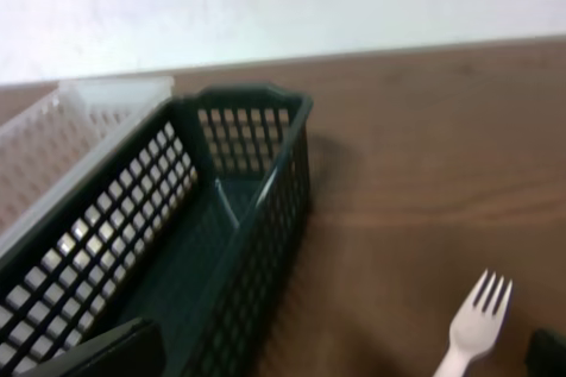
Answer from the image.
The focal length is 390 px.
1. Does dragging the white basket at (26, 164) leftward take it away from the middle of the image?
Yes.
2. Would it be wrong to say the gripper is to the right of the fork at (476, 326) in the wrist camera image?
Yes.
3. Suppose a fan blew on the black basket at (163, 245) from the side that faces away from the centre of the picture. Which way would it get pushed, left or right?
Right.
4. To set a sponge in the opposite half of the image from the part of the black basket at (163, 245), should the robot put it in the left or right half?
Right.
